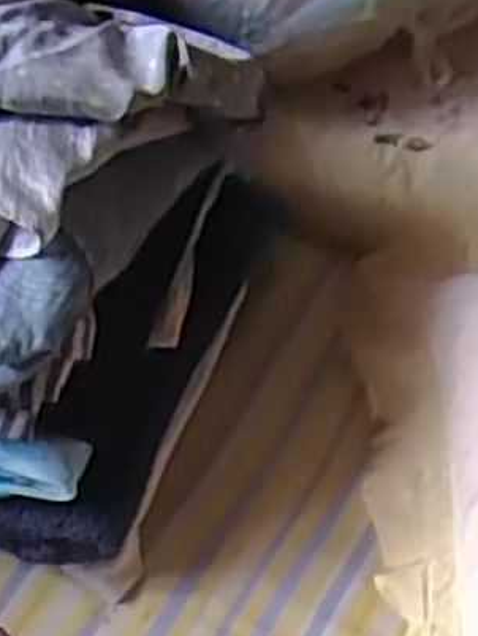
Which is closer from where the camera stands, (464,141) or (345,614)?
(345,614)

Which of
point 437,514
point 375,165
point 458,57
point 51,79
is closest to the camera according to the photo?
point 51,79

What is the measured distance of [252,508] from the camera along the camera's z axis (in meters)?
0.730

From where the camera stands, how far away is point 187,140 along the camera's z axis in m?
0.677

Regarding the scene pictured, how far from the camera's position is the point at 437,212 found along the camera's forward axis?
859mm

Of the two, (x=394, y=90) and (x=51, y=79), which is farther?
(x=394, y=90)

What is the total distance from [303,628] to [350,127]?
1.453 ft

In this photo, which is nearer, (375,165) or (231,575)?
(231,575)

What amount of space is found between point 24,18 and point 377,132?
0.352 metres

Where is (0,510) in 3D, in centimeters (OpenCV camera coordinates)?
(-14.0, 11.3, 60.4)

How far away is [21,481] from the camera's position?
596mm

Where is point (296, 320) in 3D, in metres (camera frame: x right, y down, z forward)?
(0.044, 0.003, 0.819)

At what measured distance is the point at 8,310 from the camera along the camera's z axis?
1.740 feet

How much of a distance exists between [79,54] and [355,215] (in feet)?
1.005

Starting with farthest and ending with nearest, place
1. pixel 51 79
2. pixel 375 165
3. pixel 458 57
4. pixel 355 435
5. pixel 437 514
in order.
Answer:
pixel 458 57
pixel 375 165
pixel 355 435
pixel 437 514
pixel 51 79

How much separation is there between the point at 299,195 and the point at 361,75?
0.138 metres

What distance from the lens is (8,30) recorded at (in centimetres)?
63.0

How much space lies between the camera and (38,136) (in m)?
0.587

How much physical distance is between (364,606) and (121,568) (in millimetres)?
152

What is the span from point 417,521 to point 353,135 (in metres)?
0.368

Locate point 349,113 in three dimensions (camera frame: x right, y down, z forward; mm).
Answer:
(91, -171, 914)

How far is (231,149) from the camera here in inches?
27.74

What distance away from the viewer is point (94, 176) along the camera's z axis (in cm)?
59.4
